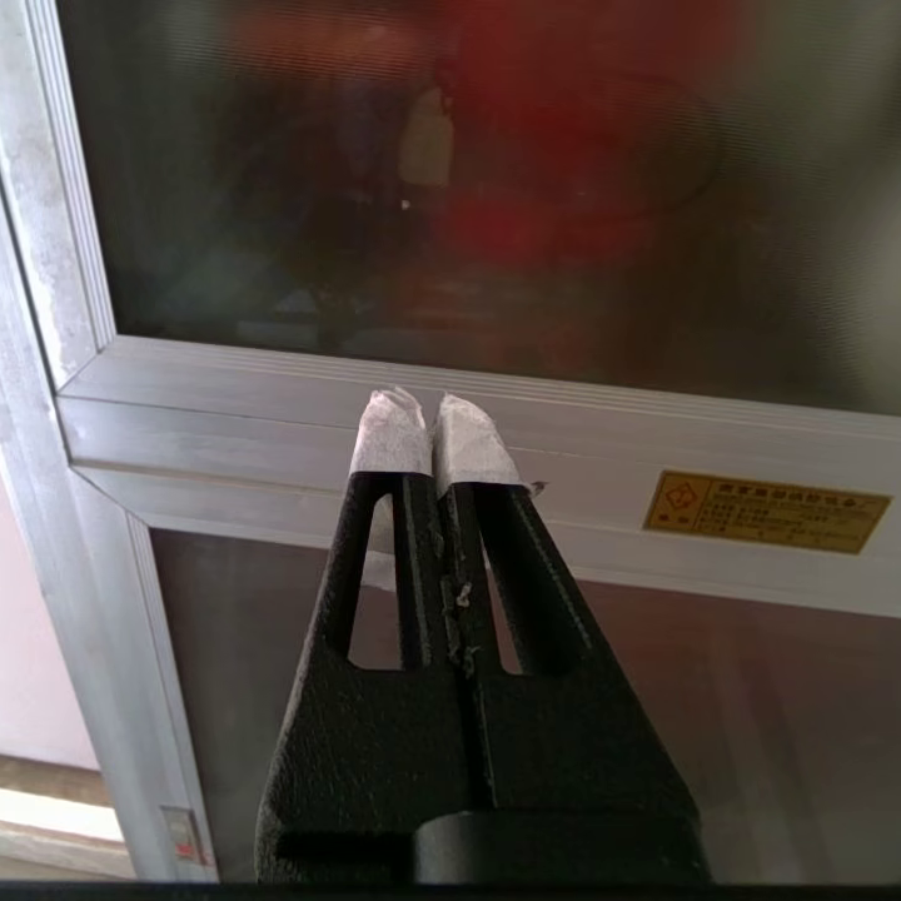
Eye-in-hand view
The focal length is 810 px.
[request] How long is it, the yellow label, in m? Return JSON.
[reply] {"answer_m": 0.090}
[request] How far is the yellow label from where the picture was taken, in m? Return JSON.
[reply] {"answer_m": 0.322}
